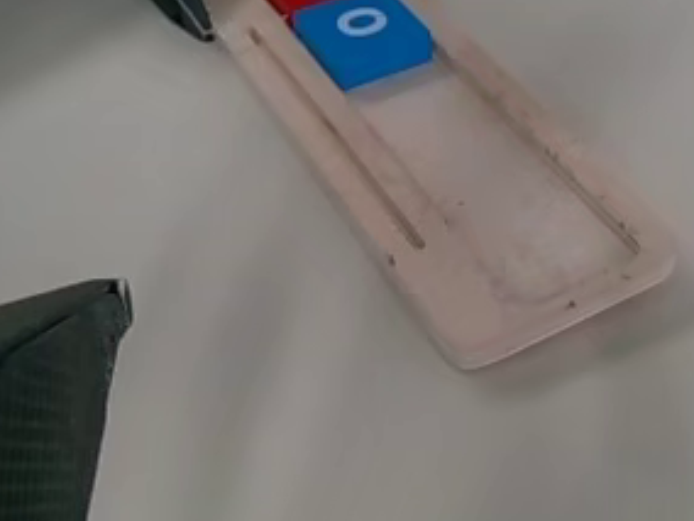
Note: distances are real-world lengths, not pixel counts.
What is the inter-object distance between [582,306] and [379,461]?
0.06 m

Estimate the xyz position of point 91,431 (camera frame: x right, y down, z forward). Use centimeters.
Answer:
(-2.5, 1.7, 9.6)

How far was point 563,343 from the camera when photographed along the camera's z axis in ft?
0.69

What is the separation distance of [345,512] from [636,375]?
67 millimetres

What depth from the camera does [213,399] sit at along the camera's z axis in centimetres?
21.1

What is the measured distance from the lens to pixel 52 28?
30.8 cm

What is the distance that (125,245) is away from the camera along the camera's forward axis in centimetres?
24.2

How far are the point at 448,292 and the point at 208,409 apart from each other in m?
0.06

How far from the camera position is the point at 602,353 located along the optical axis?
0.677 feet

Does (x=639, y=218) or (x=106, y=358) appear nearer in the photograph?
(x=106, y=358)

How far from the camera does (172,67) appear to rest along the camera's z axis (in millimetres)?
292

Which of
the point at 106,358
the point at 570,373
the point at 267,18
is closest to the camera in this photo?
the point at 106,358

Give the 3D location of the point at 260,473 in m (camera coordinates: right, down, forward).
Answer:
(-0.017, 0.043, 0.197)

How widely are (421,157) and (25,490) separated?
18.5 centimetres

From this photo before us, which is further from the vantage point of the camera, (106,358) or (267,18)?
(267,18)

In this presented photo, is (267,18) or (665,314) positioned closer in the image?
(665,314)

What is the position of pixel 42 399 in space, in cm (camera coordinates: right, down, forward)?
(-2.5, 1.2, 8.2)

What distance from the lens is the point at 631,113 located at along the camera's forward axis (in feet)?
0.83

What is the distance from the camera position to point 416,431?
0.20 meters

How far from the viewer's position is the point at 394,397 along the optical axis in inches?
8.11

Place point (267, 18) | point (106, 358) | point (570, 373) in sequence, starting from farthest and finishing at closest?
1. point (267, 18)
2. point (570, 373)
3. point (106, 358)

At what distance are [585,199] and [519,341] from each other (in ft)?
0.15

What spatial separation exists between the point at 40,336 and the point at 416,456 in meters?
0.12
